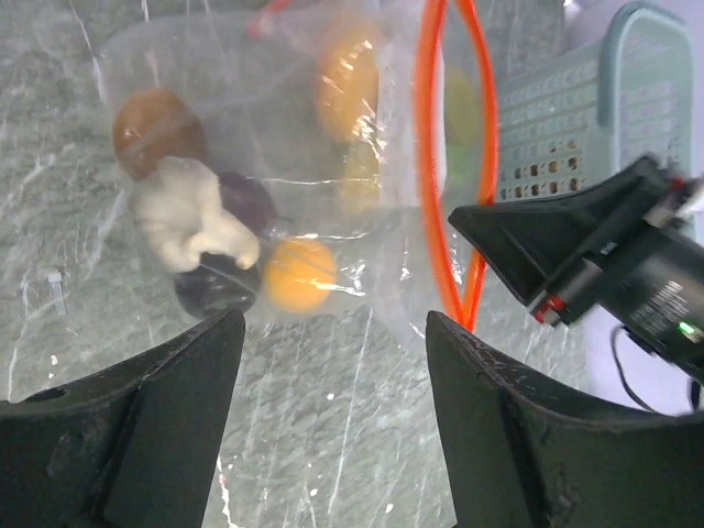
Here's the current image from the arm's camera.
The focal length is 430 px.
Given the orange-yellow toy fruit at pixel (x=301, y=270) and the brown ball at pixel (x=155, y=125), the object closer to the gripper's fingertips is the orange-yellow toy fruit.
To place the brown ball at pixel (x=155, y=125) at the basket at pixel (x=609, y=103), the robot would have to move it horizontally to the right in the image.
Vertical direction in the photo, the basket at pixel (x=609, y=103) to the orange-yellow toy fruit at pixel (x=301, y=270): down.
